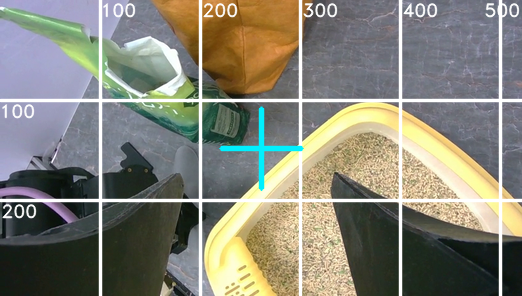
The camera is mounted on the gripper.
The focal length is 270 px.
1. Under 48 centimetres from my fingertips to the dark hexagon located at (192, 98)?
yes
